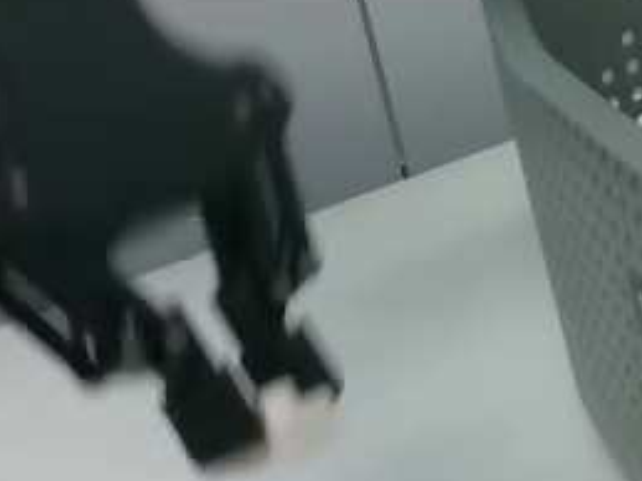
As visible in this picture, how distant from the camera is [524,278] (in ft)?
2.088

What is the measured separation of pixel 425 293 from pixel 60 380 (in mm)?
166

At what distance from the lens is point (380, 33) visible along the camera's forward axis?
0.831 meters

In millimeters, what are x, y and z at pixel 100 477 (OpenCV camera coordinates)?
(-86, 93, 587)

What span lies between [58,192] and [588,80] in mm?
248

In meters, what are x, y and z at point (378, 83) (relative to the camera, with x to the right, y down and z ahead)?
(0.032, -0.088, 0.842)

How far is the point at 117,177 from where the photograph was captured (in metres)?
0.341

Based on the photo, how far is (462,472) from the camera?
524 mm

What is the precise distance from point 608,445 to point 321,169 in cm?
38.8

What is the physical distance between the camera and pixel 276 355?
0.400 m

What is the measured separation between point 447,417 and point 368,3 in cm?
32.9

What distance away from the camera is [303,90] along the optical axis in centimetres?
83.8

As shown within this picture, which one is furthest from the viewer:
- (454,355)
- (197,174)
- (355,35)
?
(355,35)

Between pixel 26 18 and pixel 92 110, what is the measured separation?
0.089 ft

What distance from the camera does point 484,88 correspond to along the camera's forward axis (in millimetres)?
851

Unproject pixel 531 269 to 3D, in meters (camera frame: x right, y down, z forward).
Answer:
(0.091, 0.012, 0.644)

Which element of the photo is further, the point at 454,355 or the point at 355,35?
the point at 355,35

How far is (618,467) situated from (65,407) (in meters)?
0.253

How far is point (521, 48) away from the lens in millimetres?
428

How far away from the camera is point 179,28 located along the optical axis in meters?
0.816

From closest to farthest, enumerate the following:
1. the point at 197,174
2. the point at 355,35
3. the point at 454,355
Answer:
the point at 197,174
the point at 454,355
the point at 355,35
